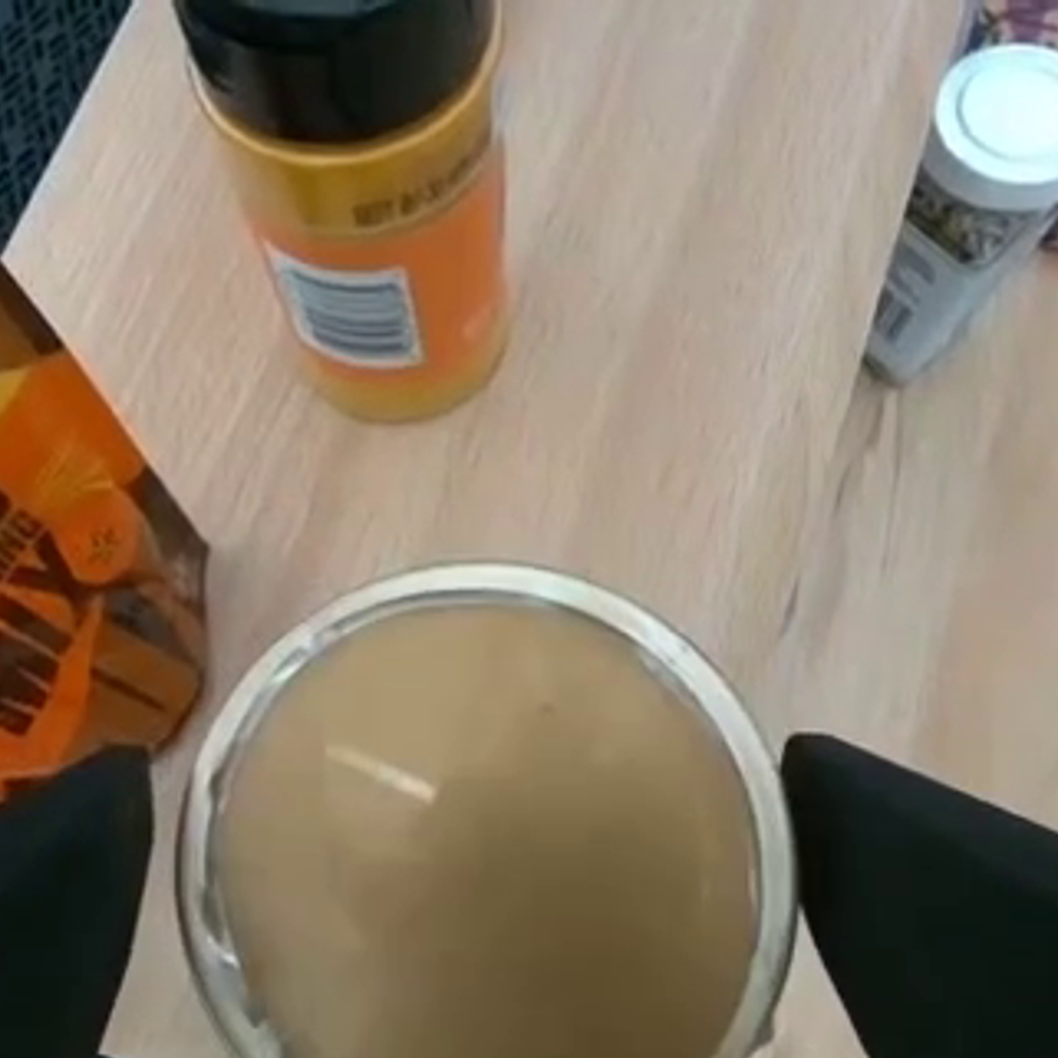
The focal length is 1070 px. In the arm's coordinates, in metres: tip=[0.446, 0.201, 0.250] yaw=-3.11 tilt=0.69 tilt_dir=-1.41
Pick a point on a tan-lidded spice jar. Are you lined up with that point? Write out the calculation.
Tan-lidded spice jar: at (482, 865)
Going straight down, the gripper lands at: (483, 790)
Offset right in the picture ≈ 0.001 m
Offset up in the picture ≈ -0.009 m
Picture right, in the arm's axes = (cos(yaw), sin(yaw)) = (cos(-3.11), sin(-3.11)) = (-1.000, -0.032)
Picture up, in the arm's axes = (-sin(yaw), cos(yaw)) = (0.032, -1.000)
Move = offset right × picture right + offset up × picture up = 0.001 × (-1.000, -0.032) + (-0.009) × (0.032, -1.000) = (-0.001, 0.009) m
Target = tip + move = (0.446, 0.201) + (-0.001, 0.009) = (0.445, 0.210) m
Length of the move = √((-0.001)² + 0.009²) = 0.009 m
Lined up (within 0.02 m)? 0.009 < 0.02, so yes
